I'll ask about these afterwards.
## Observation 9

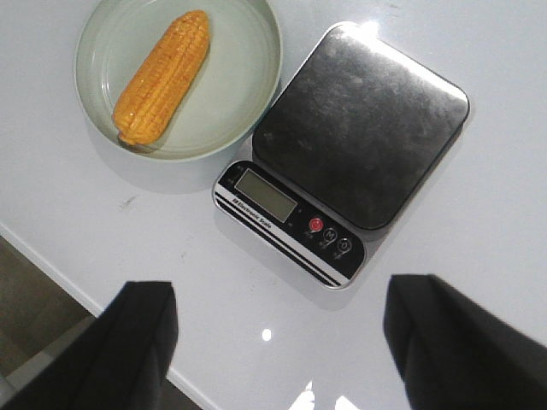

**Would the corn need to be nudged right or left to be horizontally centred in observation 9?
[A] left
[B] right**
B

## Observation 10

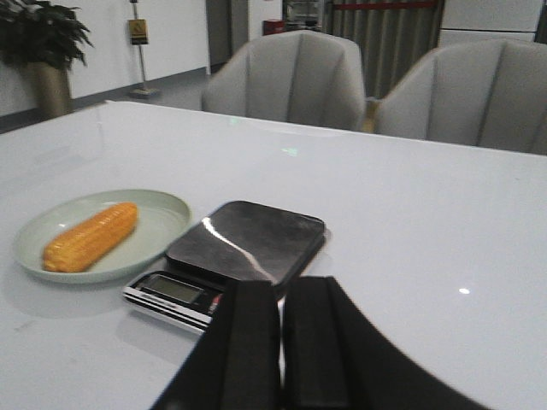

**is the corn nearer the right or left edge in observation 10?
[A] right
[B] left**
B

